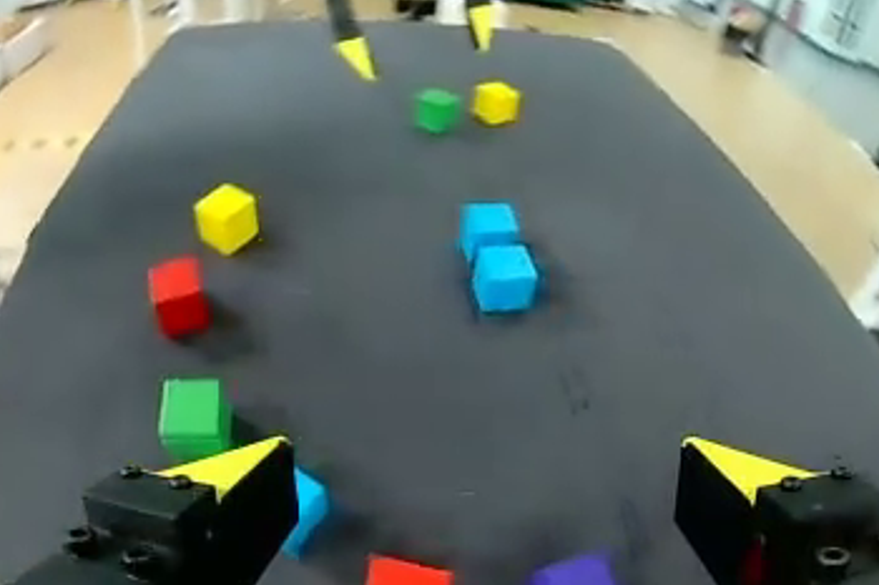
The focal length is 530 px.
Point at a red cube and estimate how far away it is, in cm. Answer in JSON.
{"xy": [179, 302], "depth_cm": 25.3}
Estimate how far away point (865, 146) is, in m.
3.187
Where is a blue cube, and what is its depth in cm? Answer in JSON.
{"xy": [503, 272], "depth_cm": 31.7}
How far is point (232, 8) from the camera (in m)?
2.229
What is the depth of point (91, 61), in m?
2.068
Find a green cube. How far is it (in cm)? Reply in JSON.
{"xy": [197, 418], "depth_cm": 20.4}
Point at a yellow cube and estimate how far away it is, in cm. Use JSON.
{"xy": [224, 217], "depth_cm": 30.6}
